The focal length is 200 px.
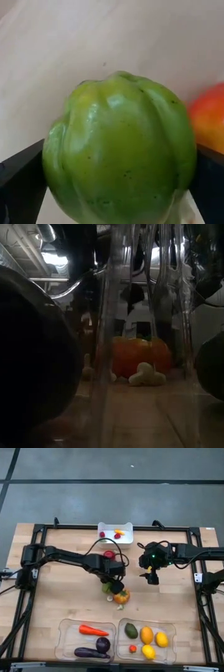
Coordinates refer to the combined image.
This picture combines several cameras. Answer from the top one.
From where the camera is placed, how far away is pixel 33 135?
0.458ft

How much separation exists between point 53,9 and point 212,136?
0.12m

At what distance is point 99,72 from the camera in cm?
14.2

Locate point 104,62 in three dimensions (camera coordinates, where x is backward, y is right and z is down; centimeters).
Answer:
(-14.2, -0.5, -3.5)

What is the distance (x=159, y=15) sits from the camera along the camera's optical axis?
0.475 feet

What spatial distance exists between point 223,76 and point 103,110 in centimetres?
12.6

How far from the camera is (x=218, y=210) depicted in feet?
0.25

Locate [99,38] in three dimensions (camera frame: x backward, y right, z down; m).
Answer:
(-0.139, -0.009, -0.051)

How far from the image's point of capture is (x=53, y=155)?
0.08 m

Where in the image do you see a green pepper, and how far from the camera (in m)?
(119, 149), 0.074 m

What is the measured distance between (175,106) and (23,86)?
0.10m

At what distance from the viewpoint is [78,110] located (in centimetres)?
8.1

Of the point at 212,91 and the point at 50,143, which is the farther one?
the point at 212,91

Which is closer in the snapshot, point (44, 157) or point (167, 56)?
point (44, 157)

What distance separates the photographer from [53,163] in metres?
0.08

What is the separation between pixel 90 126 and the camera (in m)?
0.07

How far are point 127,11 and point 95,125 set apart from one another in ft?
0.33

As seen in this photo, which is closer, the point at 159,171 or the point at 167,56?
the point at 159,171
